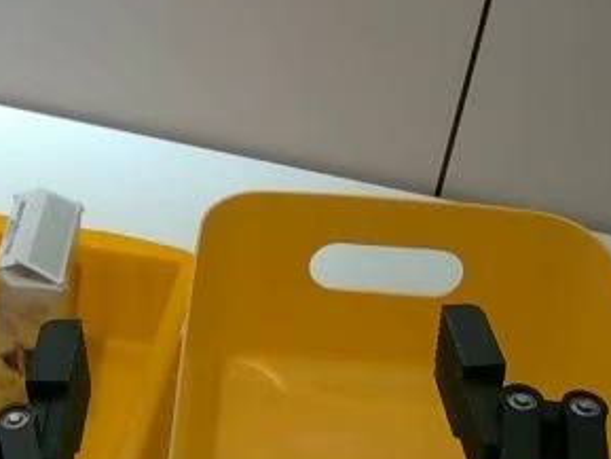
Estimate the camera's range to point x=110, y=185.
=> Depth: 21.9 inches.
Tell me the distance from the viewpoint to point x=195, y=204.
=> It's about 21.6 inches away.
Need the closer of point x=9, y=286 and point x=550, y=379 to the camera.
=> Point x=9, y=286 is closer.
